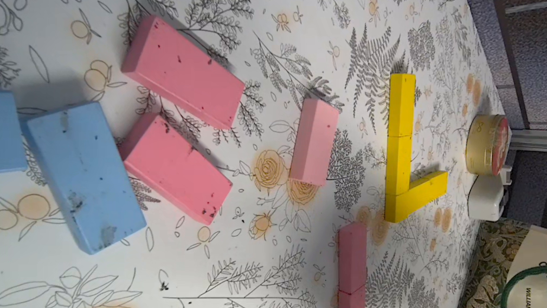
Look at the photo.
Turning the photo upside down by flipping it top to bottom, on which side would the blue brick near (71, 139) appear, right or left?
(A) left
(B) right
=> A
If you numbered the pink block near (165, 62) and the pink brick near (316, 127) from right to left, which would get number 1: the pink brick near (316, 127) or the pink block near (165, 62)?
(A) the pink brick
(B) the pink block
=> A
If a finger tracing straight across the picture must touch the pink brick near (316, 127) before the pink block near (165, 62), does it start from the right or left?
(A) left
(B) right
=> B
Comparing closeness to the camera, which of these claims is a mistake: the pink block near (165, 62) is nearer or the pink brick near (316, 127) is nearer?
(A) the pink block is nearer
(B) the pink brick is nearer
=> B
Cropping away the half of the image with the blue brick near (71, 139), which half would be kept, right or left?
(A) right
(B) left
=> A
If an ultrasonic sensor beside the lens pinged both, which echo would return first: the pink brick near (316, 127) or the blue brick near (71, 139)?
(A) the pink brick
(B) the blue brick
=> B
